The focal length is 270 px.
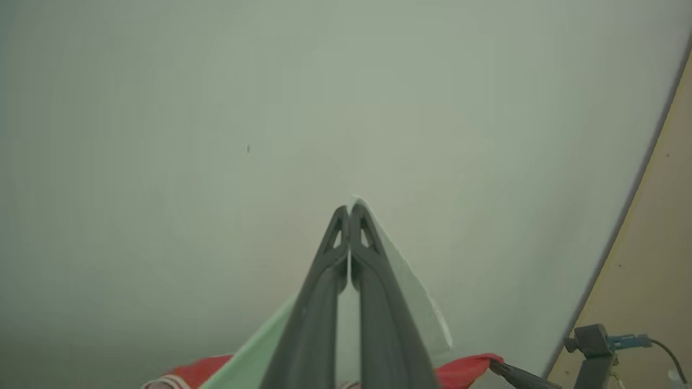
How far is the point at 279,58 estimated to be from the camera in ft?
1.321

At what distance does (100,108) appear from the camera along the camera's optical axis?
0.330 meters

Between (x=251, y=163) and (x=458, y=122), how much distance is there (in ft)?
1.122

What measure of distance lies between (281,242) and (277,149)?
0.450ft

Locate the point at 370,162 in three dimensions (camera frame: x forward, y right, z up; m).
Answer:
(0.390, 0.037, 0.064)

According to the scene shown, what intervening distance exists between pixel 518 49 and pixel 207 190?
1.930 ft

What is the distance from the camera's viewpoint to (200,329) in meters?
0.380

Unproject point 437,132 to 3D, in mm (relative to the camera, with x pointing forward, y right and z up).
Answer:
(423, 149, 120)

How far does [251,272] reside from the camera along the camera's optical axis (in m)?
0.383

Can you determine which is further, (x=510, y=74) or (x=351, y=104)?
(x=510, y=74)

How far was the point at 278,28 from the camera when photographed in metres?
0.389

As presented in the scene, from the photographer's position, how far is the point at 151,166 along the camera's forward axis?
0.372 meters

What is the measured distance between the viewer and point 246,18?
0.373 meters

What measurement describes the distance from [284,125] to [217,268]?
0.235m

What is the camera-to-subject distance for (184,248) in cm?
41.0

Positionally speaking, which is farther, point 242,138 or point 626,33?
point 626,33

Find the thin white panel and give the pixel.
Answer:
(411, 292)
